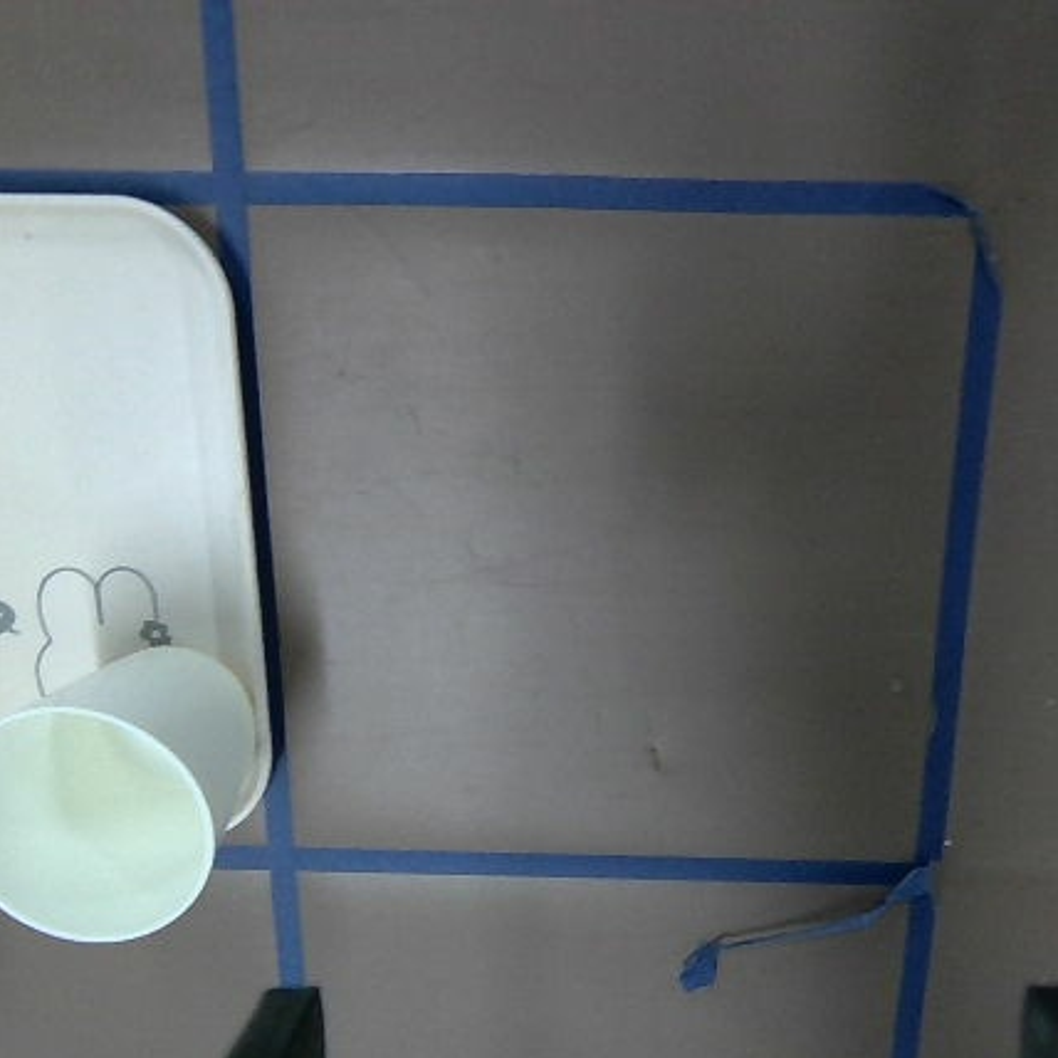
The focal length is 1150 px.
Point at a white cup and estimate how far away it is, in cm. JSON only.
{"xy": [90, 804], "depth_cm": 38.9}
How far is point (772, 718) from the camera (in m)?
0.408
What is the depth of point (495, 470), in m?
0.384
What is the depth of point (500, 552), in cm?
39.2
